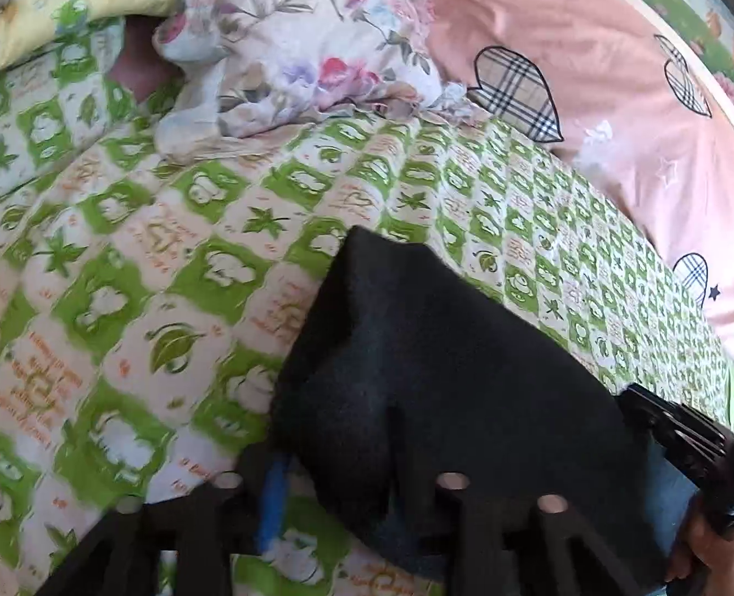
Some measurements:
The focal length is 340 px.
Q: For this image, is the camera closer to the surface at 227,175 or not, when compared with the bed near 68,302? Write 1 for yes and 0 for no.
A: 0
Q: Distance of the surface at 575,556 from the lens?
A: 4.9cm.
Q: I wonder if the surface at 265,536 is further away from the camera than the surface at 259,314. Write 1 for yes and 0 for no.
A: 0
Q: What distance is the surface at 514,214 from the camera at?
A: 33.4cm.
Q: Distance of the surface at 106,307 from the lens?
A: 11.2cm.
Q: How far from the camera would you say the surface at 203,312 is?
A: 13.5cm.
